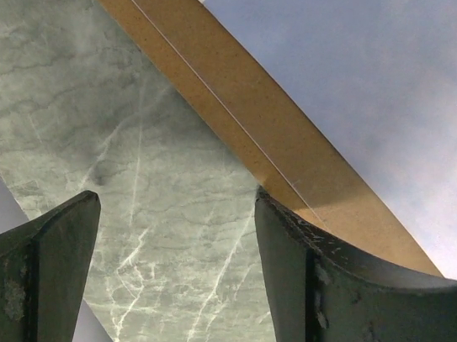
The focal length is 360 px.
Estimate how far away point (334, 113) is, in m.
0.119
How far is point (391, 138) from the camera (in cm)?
12.2
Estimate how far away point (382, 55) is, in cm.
10.5
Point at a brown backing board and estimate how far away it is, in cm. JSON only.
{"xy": [348, 210], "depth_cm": 14.4}
